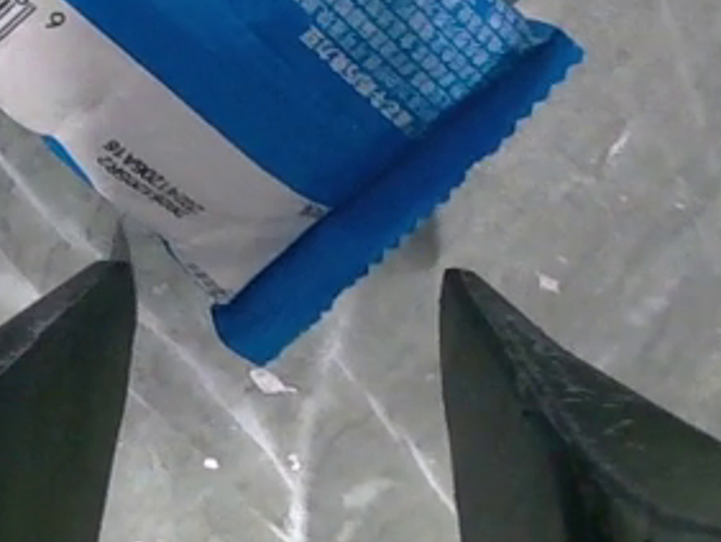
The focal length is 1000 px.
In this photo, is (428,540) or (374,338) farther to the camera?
(428,540)

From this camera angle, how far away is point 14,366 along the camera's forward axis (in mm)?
102

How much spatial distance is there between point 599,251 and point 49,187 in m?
0.087

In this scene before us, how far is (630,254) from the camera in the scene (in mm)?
165

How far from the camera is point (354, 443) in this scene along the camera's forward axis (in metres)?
0.179

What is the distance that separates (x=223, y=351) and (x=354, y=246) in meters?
0.039

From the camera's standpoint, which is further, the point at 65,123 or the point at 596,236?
the point at 596,236

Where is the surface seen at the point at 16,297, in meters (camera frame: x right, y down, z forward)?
(-0.052, 0.004, 0.152)

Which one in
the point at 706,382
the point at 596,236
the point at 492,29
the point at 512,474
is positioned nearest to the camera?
the point at 512,474

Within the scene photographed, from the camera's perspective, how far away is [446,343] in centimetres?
15.2

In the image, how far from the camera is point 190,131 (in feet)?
0.394

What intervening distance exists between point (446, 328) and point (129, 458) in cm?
6.1

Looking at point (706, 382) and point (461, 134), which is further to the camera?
point (706, 382)

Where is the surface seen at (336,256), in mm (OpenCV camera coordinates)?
(-3, -2, 136)

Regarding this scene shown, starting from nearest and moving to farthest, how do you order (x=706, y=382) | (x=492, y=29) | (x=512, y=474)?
(x=512, y=474)
(x=492, y=29)
(x=706, y=382)

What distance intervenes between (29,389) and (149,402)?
0.220 feet

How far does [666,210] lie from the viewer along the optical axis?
6.36 inches

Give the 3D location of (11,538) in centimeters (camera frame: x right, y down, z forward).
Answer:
(-3.3, 2.5, 9.5)

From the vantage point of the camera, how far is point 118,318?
14.3 cm

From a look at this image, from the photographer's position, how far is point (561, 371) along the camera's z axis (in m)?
0.108

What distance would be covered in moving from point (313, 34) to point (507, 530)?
59 millimetres

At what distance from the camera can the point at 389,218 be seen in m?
0.132

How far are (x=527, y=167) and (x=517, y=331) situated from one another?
1.53 inches
